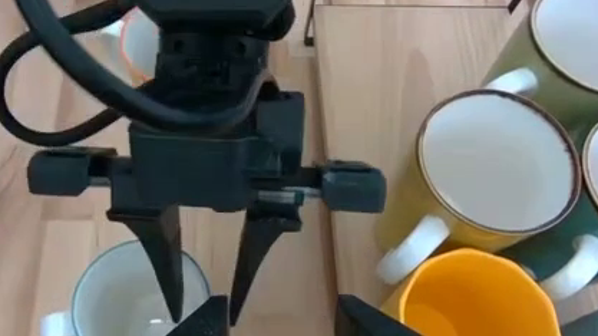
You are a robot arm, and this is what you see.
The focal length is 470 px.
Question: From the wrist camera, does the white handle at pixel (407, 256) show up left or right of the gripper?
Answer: right

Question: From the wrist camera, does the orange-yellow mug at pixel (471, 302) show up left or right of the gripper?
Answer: right

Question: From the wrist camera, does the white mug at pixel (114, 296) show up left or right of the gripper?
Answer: left

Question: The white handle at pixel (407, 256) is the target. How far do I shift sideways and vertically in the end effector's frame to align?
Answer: right by 8.3 cm, then down by 4.9 cm

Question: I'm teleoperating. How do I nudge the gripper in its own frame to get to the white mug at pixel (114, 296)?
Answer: left by 9.7 cm, then down by 9.4 cm, then forward by 18.2 cm

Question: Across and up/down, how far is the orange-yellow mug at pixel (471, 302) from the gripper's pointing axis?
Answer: right by 14.0 cm, then down by 9.4 cm

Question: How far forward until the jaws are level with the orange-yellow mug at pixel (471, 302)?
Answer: 17.5 cm

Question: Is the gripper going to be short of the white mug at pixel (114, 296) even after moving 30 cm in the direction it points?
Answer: no

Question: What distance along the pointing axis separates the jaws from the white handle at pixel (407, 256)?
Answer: 14.6 cm

